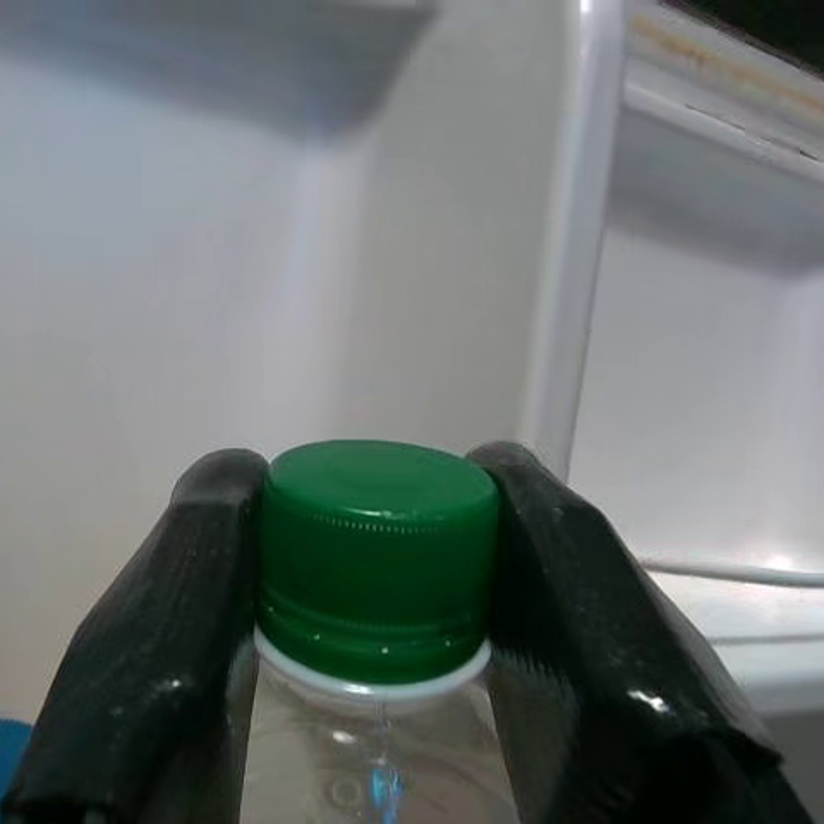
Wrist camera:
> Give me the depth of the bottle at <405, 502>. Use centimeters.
7 cm.
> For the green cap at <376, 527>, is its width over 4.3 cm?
No.
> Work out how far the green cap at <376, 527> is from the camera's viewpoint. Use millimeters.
69 mm.
